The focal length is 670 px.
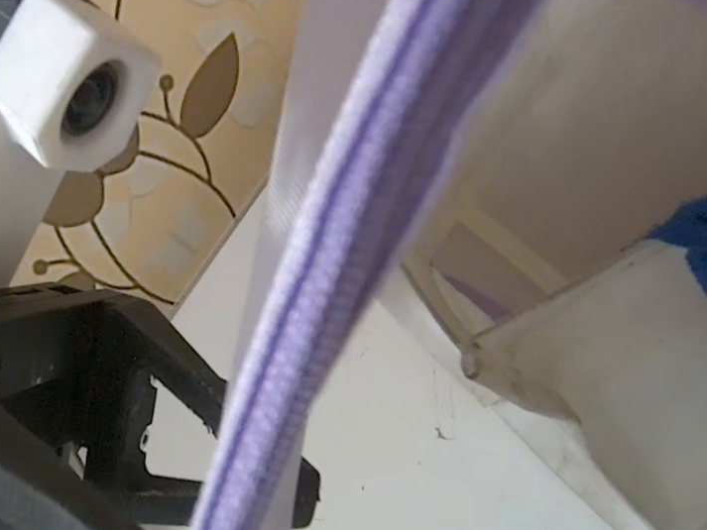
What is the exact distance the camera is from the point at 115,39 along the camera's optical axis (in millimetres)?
142

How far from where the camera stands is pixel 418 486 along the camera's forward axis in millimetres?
493

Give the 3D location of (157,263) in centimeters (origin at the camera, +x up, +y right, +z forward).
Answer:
(0.4, -24.2, 79.4)

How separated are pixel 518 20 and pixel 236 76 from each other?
75.0cm

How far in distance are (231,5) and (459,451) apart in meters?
0.503

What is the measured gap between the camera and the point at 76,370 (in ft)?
0.601

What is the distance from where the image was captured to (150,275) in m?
0.794

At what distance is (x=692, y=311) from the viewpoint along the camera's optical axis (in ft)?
0.987

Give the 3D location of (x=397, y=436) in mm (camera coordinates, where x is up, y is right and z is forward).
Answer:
(-121, 28, 521)

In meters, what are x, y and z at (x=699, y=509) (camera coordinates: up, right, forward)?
(-0.117, 0.165, 0.390)

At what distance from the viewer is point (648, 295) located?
27.3 centimetres

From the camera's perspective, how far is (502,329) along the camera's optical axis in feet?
0.781

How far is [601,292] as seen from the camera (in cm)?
25.6

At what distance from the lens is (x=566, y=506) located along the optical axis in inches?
17.35
